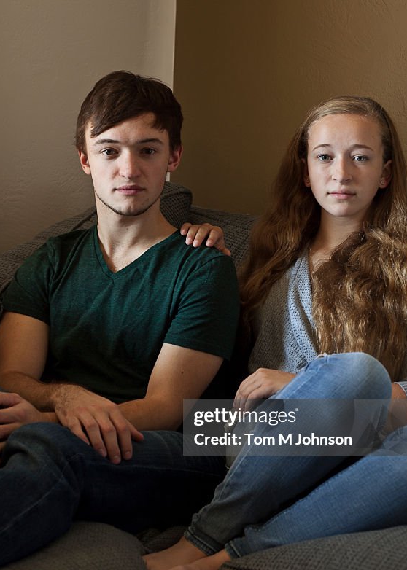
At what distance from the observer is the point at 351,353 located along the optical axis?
1.51 meters

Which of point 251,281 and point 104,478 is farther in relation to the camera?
point 251,281

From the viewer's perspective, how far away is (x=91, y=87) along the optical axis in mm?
2626

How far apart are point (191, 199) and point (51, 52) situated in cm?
63

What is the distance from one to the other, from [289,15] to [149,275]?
3.75ft

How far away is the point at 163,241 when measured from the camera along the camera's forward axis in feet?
6.22

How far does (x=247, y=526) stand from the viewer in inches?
56.4

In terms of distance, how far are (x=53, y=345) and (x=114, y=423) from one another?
0.40 m

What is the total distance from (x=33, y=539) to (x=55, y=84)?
63.6 inches

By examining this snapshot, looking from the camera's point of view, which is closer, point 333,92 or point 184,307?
point 184,307

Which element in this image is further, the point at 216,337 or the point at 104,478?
the point at 216,337

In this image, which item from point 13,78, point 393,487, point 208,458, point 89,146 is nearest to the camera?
point 393,487

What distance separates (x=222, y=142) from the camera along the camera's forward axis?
2767 mm

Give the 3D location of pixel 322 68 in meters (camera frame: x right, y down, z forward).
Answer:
(0.35, -0.63, 2.52)

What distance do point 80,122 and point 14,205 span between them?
0.58 metres

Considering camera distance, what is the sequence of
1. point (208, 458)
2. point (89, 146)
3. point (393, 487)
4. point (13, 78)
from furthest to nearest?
point (13, 78), point (89, 146), point (208, 458), point (393, 487)

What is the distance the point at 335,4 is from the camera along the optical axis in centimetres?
248

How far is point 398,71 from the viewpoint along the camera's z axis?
236 cm

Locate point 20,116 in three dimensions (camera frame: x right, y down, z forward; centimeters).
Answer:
(-52, -48, 245)

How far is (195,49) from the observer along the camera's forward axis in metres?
2.83

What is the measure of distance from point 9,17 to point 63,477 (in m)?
1.51

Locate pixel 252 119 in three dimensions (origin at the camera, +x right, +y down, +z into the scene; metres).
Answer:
(0.15, -0.51, 2.69)

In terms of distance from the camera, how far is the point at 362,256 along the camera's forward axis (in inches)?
73.5
